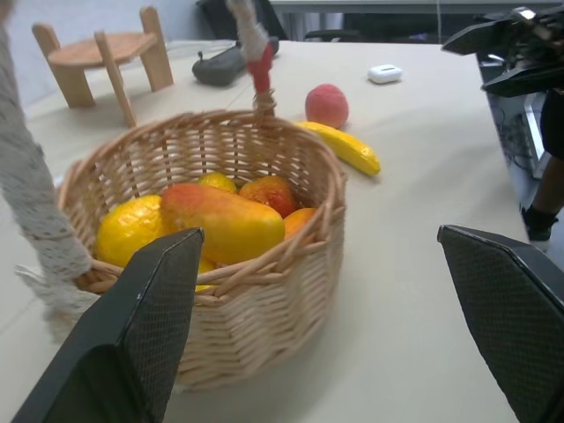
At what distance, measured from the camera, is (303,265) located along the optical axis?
0.18 meters

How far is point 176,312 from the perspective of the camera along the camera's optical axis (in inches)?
3.08

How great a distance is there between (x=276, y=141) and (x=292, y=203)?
56 millimetres

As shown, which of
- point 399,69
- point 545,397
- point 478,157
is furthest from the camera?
point 399,69

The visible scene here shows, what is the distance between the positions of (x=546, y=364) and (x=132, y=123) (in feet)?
1.90

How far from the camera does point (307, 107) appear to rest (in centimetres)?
48.7

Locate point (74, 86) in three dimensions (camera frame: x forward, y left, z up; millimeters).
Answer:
(598, 356, 221)

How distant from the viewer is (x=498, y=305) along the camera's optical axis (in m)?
0.07

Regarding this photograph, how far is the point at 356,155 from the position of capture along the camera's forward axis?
400 millimetres

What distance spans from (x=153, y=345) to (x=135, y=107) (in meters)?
0.62

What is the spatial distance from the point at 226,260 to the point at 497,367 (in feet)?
0.58

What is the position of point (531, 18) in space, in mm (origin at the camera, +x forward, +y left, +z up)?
(304, -222, 173)

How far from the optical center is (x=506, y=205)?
33.7 cm

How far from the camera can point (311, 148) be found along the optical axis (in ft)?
0.90

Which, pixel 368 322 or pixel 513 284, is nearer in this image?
pixel 513 284

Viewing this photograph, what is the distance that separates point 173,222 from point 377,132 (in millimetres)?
316

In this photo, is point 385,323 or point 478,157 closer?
point 385,323

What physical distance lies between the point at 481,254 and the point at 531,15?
34.3 centimetres

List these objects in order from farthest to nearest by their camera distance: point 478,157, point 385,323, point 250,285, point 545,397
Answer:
point 478,157
point 385,323
point 250,285
point 545,397

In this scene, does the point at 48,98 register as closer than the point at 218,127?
No

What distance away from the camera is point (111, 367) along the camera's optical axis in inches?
2.22

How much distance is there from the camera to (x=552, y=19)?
0.970 ft

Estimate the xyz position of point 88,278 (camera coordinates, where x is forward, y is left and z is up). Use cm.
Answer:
(16.6, 9.2, -3.1)
